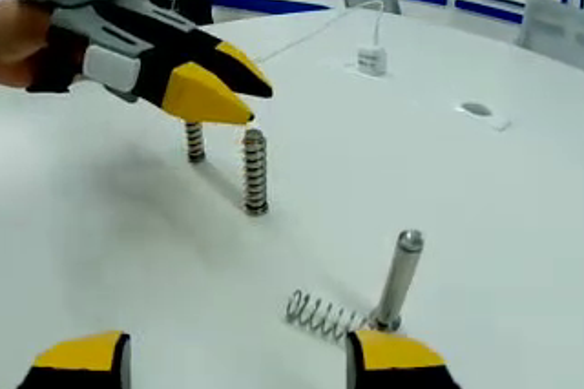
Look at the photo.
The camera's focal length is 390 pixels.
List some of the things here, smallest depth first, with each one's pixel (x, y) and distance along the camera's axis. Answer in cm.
1. metal pin: [409, 243], 14.3 cm
2. metal spring: [320, 316], 18.0 cm
3. metal spring: [256, 179], 24.9 cm
4. metal spring: [194, 130], 31.3 cm

